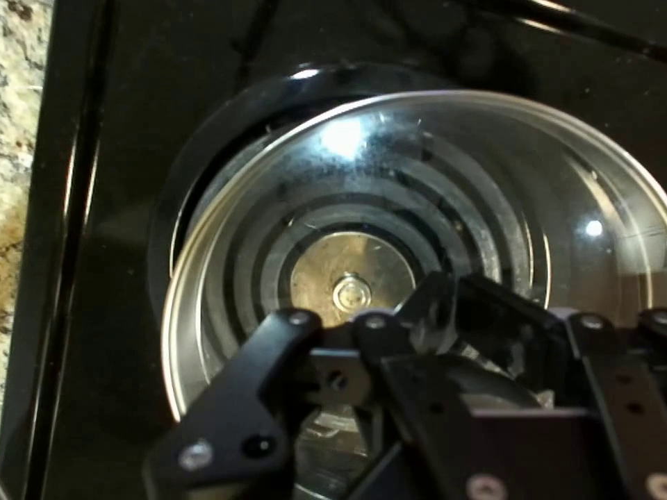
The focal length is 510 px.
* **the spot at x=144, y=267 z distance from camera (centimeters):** 23.5
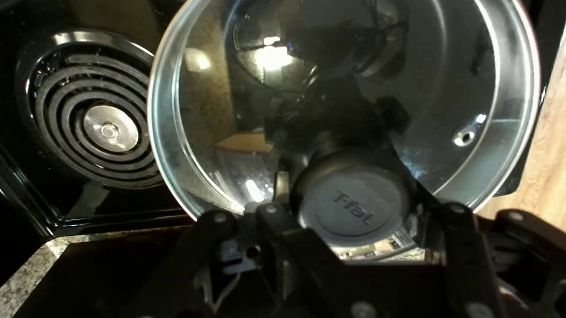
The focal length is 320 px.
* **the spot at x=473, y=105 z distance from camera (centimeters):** 19.3
